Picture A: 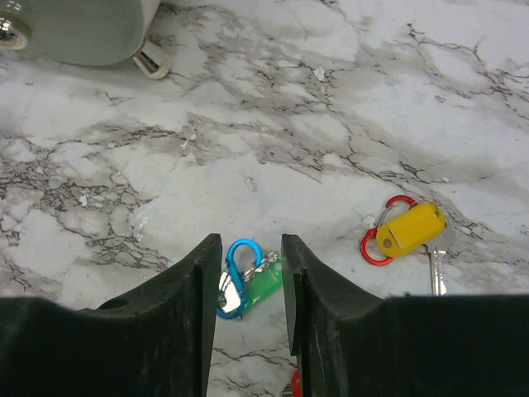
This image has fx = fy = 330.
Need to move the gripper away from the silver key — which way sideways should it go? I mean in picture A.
left
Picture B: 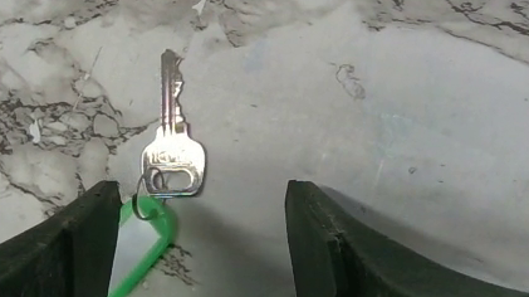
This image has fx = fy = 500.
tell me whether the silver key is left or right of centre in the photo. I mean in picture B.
left
